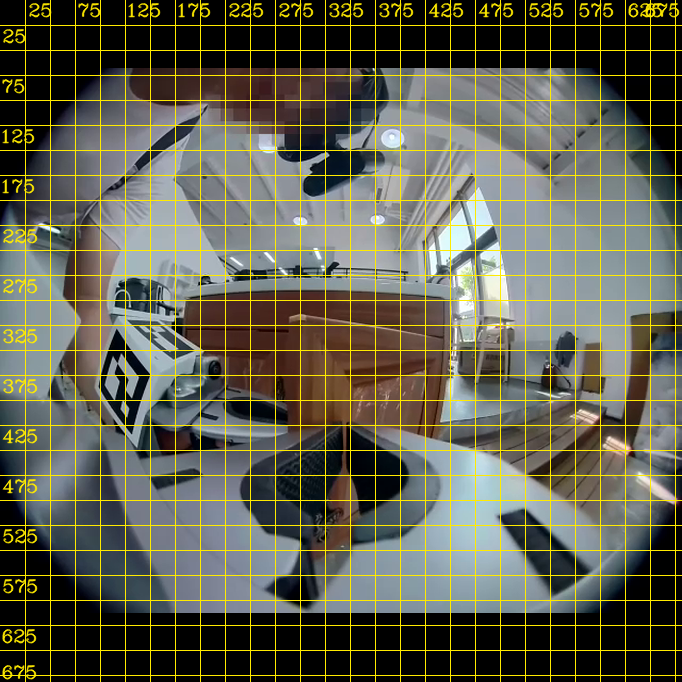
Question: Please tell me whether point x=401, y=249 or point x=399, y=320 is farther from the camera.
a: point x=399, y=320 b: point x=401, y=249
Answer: b

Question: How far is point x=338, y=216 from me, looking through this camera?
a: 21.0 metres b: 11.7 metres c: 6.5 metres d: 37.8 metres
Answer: c

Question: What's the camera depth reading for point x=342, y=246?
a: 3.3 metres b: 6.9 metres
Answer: b

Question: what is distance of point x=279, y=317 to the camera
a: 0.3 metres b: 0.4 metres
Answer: a

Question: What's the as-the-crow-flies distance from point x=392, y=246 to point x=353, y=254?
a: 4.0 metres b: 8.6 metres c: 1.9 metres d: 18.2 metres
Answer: c

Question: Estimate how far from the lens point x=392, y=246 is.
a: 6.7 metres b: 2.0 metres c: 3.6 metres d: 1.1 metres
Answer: a

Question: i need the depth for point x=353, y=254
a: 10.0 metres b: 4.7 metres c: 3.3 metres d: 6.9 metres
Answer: d

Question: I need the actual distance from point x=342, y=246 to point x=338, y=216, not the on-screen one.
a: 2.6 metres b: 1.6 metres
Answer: b

